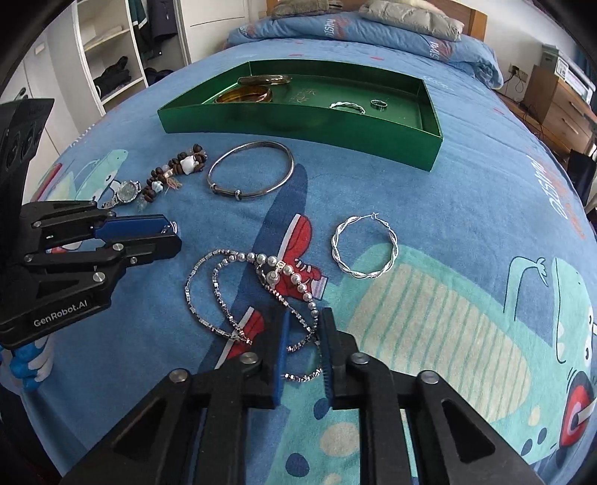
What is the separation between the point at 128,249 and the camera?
0.350ft

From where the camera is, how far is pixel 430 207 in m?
0.141

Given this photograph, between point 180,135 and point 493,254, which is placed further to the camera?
point 180,135

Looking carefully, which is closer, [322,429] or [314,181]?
[322,429]

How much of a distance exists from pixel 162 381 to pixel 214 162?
0.172 meters

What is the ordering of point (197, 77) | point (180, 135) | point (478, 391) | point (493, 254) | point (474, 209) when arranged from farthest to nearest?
point (197, 77) > point (180, 135) > point (474, 209) > point (493, 254) > point (478, 391)

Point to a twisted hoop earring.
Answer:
[364,274]

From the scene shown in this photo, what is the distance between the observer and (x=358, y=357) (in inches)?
2.95

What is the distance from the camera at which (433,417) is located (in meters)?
0.043

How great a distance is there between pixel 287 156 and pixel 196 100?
203 millimetres

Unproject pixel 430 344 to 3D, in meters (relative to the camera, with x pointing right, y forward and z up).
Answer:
(0.066, 0.100, -0.046)

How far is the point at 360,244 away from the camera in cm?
12.9

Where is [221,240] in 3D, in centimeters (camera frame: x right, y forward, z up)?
(-5.0, 13.6, 0.9)

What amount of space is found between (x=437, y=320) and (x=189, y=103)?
13.85 inches

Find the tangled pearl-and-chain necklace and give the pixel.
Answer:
(251,256)

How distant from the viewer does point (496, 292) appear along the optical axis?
0.107 m

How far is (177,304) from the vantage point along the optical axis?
4.60 inches

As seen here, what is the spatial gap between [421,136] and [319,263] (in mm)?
124

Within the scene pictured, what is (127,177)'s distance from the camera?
0.190m
